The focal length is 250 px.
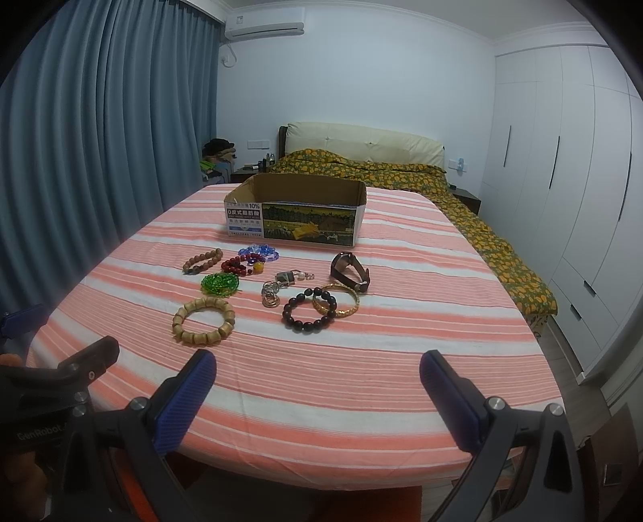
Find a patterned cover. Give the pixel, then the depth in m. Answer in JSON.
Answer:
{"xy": [386, 173], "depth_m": 2.103}

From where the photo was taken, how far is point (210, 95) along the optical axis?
6.450 ft

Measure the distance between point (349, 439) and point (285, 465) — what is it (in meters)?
0.06

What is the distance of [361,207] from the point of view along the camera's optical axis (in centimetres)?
44.9

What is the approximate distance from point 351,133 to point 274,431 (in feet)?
8.27

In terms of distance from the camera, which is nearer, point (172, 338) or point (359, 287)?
point (172, 338)

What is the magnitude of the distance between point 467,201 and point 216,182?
260.0cm

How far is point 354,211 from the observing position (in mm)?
446

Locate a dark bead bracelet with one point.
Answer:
(308, 309)

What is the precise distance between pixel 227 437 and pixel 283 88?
283.7 cm

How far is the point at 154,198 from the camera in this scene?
1.52m

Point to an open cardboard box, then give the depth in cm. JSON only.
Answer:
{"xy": [295, 211], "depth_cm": 45.9}

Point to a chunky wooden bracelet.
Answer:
(204, 320)

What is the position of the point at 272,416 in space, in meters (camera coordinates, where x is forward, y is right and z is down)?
(0.209, -0.043, 0.134)

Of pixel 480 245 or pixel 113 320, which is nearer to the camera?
pixel 113 320

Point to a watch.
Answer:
[351,271]

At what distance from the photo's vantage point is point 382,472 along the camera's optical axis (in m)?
0.16

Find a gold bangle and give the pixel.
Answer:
(336, 299)

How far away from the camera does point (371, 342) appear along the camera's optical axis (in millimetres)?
293

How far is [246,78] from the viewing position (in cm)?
195.5

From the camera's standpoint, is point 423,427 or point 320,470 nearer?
point 320,470

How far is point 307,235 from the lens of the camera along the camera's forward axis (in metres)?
0.49

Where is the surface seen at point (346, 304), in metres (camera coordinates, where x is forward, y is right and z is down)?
(0.352, 0.043, 0.039)
